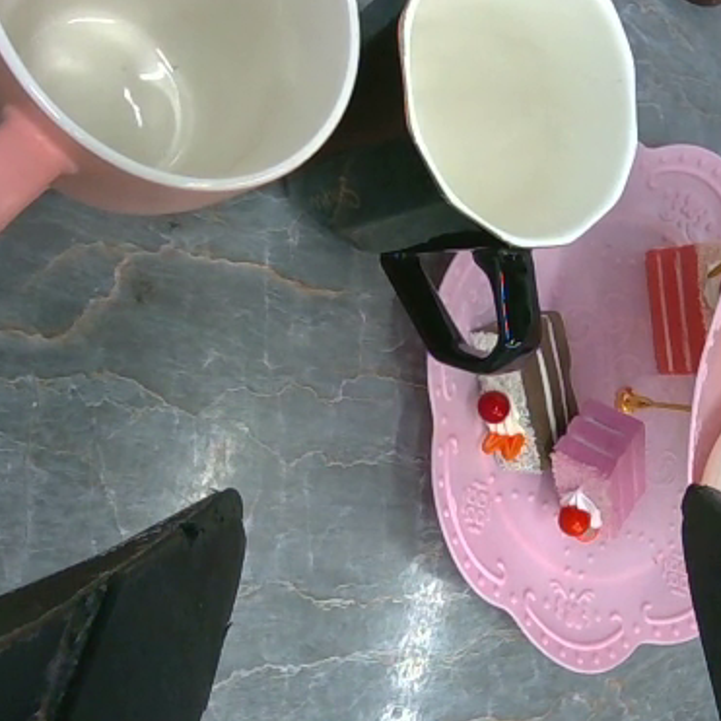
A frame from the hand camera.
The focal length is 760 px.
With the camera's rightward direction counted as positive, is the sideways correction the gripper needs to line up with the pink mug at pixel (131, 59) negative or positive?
Negative
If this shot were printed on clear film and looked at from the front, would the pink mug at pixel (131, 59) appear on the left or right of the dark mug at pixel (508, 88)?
Left
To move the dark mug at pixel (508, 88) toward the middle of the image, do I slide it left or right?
Left
